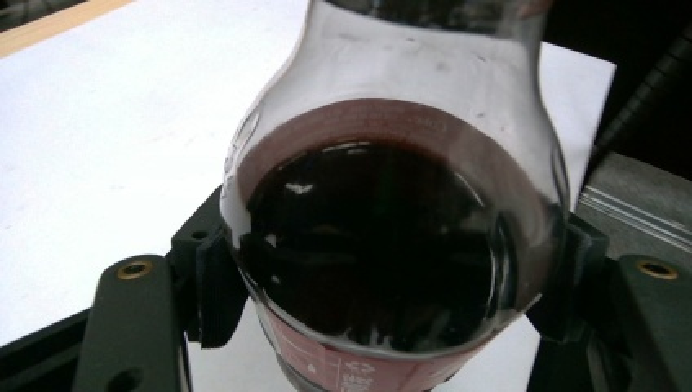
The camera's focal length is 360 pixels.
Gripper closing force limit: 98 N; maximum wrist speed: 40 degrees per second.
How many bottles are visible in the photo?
There is one bottle in the photo.
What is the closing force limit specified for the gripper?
The gripper closing force limit is 98 N.
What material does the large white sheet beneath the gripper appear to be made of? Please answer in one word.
Paper
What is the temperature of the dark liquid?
The photo cannot show that.
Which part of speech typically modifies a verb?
An adverb
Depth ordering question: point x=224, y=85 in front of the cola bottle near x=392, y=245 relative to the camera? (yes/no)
No.
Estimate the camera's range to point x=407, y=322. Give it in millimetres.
64mm.
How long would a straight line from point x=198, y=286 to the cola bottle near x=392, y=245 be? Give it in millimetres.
43mm.
